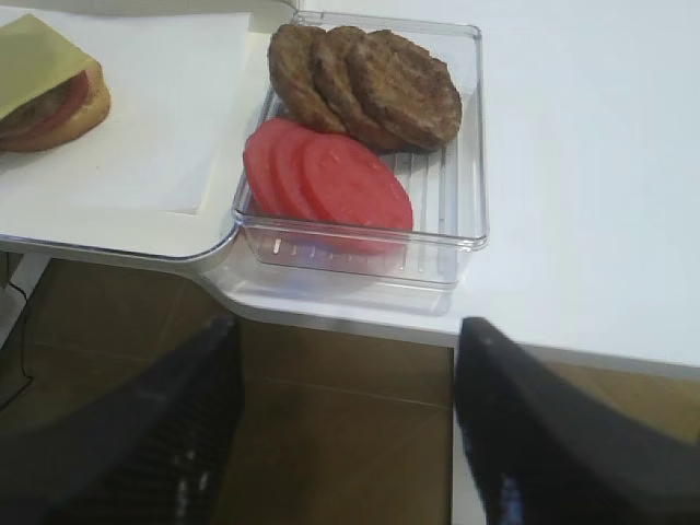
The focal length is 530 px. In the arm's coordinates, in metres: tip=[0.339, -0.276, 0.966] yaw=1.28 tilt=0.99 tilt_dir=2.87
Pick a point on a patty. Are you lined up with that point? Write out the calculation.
Patty: at (292, 41)
Going straight down, the gripper lands at: (358, 489)
Error right in the image: about -0.040 m
Error up in the image: about 0.244 m
Image right, in the arm's axes = (cos(yaw), sin(yaw)) = (cos(1.28), sin(1.28)) = (0.287, 0.958)
Image up, in the arm's axes = (-sin(yaw), cos(yaw)) = (-0.958, 0.287)
Move = error right * image right + error up * image up = -0.040 * (0.287, 0.958) + 0.244 * (-0.958, 0.287) = (-0.245, 0.032) m
Target = tip + move = (0.339, -0.276) + (-0.245, 0.032) = (0.094, -0.244) m
Length of the move = sqrt((-0.245)^2 + 0.032^2) = 0.247 m
Lined up (within 0.02 m)? 0.247 >= 0.02, so no
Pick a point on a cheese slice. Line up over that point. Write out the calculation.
Cheese slice: at (37, 59)
Going straight down, the gripper lands at: (358, 489)
Error right in the image: about -0.204 m
Error up in the image: about 0.245 m
Image right, in the arm's axes = (cos(yaw), sin(yaw)) = (cos(1.28), sin(1.28)) = (0.287, 0.958)
Image up, in the arm's axes = (-sin(yaw), cos(yaw)) = (-0.958, 0.287)
Move = error right * image right + error up * image up = -0.204 * (0.287, 0.958) + 0.245 * (-0.958, 0.287) = (-0.293, -0.125) m
Target = tip + move = (0.339, -0.276) + (-0.293, -0.125) = (0.046, -0.401) m
Length of the move = sqrt((-0.293)^2 + (-0.125)^2) = 0.319 m
Lined up already (within 0.02 m)? 0.319 >= 0.02, so no
